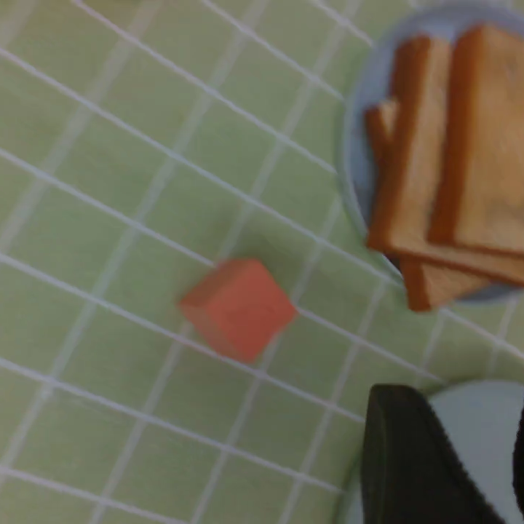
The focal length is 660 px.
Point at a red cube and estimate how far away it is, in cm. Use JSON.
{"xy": [239, 308], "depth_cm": 29.5}
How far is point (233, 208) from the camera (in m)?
0.336
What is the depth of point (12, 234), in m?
0.288
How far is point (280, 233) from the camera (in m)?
0.346
